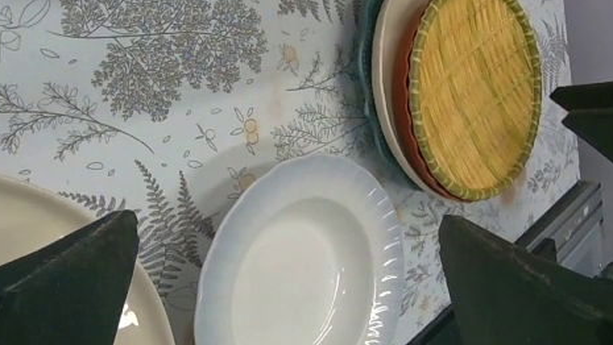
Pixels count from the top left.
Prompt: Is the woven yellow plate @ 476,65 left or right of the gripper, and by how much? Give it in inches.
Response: right 6.0 in

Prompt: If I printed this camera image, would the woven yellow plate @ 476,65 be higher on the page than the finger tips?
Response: yes

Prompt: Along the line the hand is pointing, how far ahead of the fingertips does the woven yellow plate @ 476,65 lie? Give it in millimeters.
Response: 255 mm

